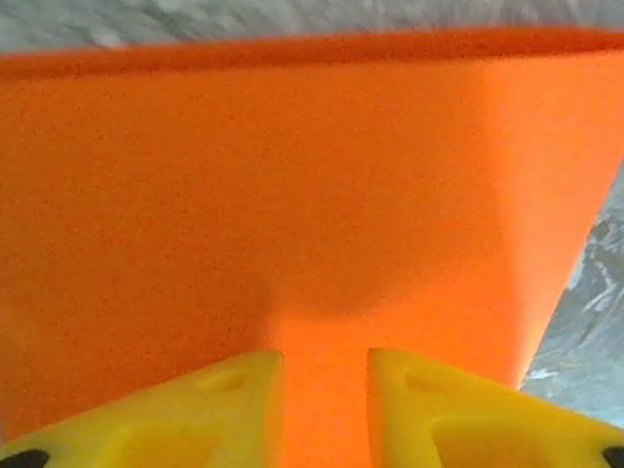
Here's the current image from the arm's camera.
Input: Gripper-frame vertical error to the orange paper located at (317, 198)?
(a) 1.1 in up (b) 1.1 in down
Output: (a)
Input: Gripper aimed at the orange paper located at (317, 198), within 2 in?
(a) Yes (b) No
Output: (a)
